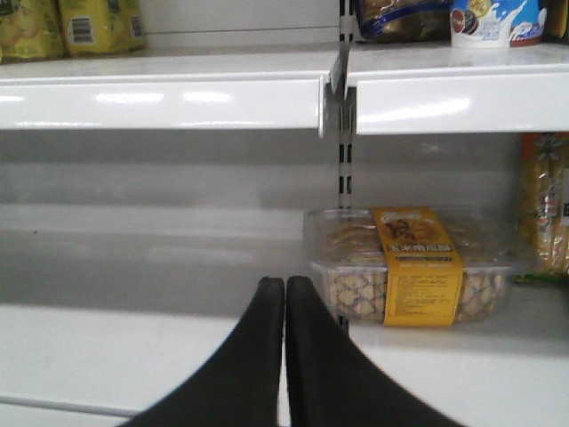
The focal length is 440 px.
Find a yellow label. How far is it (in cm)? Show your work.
Pixel: (413, 266)
Endpoints: (388, 269), (461, 262)
Apparent size = sqrt((461 - 388)^2 + (269 - 262)^2) = 73 px
Actual size ≈ 7.2 cm
Depth = focal length * actual size / apparent size = 440 * 7.2 / 73 = 43.4 cm
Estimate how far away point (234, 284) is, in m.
0.588
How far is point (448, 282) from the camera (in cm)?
43.9
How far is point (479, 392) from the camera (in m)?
0.401
